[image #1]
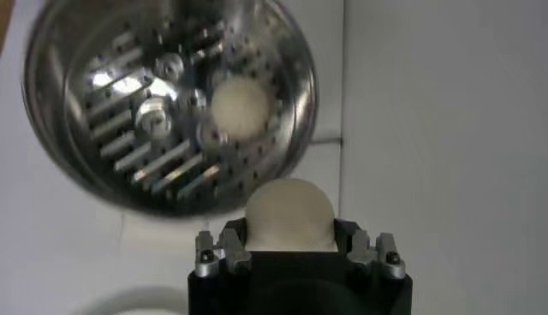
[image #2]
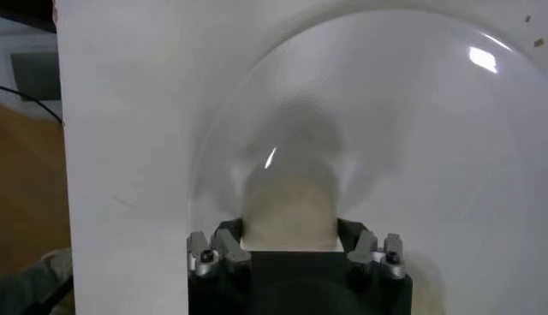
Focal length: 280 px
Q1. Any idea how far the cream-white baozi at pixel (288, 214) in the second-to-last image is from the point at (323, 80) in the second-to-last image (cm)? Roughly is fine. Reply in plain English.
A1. I get 45cm.

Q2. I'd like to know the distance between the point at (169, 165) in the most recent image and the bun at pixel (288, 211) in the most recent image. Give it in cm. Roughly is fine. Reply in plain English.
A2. The distance is about 11cm.

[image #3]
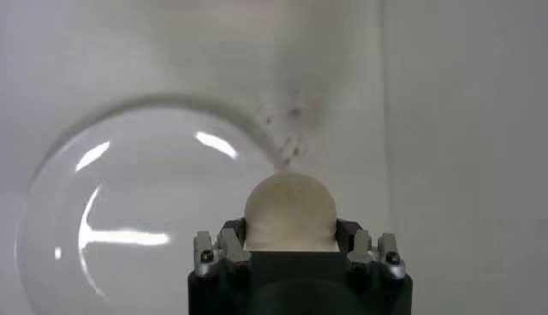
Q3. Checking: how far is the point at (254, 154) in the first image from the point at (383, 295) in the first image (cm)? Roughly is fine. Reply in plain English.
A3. Roughly 25cm.

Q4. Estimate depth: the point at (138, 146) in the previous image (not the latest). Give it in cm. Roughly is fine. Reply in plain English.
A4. Approximately 24cm.

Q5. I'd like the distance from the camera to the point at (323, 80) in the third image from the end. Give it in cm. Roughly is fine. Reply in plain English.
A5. The depth is 60cm.

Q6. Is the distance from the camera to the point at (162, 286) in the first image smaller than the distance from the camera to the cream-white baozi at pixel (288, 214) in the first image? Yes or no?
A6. no

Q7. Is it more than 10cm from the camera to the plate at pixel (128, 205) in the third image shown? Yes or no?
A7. yes

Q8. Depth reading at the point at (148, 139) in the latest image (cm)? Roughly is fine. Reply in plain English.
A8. Roughly 35cm from the viewpoint.

